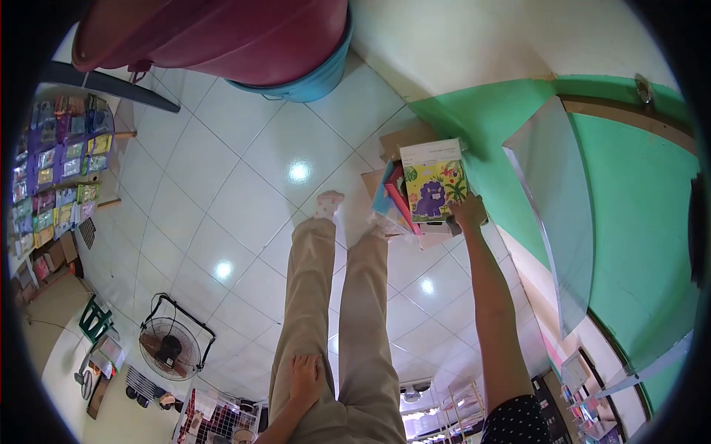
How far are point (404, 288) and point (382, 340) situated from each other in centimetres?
55.0

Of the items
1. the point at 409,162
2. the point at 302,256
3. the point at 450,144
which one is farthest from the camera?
the point at 302,256

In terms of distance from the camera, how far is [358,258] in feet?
2.76

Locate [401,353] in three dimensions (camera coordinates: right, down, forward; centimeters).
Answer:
(29.2, 80.5, 131.2)

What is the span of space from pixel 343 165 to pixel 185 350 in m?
1.50

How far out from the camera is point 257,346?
1216 millimetres

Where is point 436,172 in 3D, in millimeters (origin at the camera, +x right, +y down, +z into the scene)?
(198, -144, 536)

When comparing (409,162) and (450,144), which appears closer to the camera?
(450,144)

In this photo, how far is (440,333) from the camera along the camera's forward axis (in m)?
1.25

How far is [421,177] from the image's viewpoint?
561mm

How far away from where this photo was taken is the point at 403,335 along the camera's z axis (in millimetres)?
1215

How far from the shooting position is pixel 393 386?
0.45 meters

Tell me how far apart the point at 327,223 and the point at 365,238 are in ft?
0.53

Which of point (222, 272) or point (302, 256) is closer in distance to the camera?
point (302, 256)

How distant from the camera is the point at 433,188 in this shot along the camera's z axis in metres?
0.55

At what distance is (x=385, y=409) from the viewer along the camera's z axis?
37.6 centimetres

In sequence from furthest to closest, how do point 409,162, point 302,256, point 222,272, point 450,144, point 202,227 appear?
1. point 222,272
2. point 202,227
3. point 302,256
4. point 409,162
5. point 450,144

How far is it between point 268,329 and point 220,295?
0.34 meters

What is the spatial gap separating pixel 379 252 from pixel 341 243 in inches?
6.15

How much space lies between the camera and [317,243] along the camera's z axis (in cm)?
76.0

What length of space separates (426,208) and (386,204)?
0.357 ft

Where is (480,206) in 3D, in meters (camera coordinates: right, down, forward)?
(0.275, -0.053, 0.456)

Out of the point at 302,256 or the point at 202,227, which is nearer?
the point at 302,256
